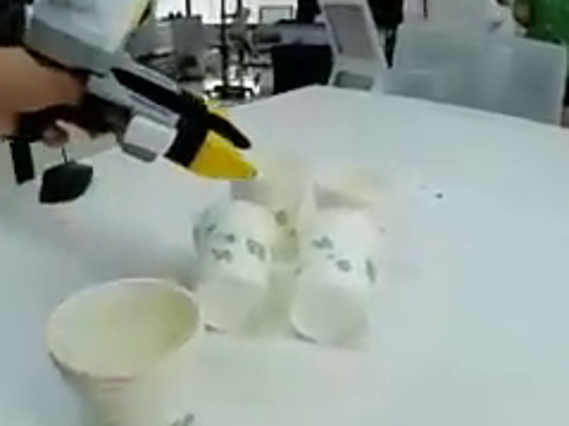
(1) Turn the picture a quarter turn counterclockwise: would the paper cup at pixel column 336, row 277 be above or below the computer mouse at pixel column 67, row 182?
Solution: above
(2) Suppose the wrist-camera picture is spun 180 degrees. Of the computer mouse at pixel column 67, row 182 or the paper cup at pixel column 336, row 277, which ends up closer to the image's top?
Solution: the paper cup
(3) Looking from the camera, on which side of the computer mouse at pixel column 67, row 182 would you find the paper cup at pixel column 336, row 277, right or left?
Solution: right
